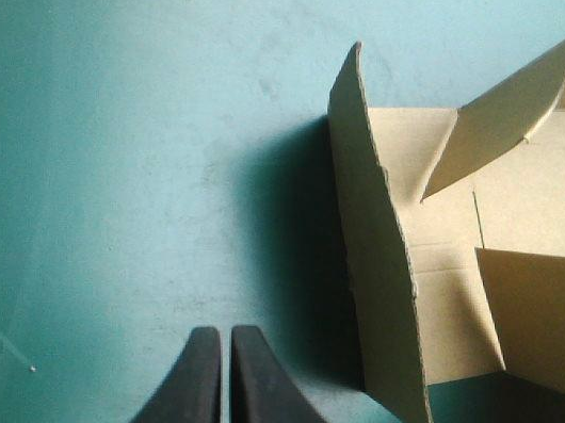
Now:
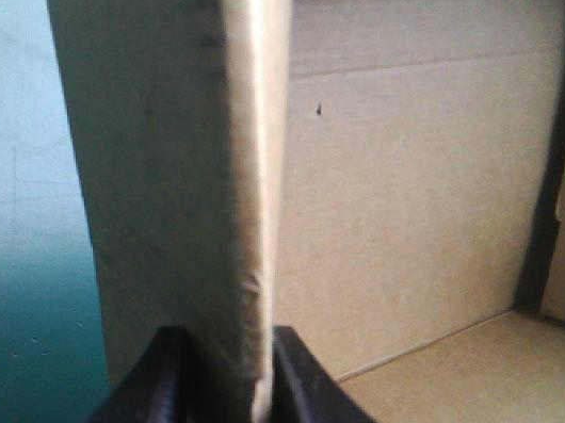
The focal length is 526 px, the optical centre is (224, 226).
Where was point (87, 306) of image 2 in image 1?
hidden
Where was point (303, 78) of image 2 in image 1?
out of view
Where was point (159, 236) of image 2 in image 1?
moved
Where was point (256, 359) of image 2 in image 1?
moved
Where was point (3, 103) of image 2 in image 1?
[301, 82]
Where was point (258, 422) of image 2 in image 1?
moved
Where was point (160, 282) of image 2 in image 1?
moved
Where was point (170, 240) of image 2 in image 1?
moved
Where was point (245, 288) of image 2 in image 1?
moved
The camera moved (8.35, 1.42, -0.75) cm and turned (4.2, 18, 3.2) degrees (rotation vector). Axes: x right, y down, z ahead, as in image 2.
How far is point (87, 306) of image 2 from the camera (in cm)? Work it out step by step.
Match in image 1: hidden, so can't triangulate
Depth ≈ 34.9 cm
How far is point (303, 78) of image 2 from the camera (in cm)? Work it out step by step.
Match in image 1: out of view, so can't triangulate
Depth ≈ 19.5 cm
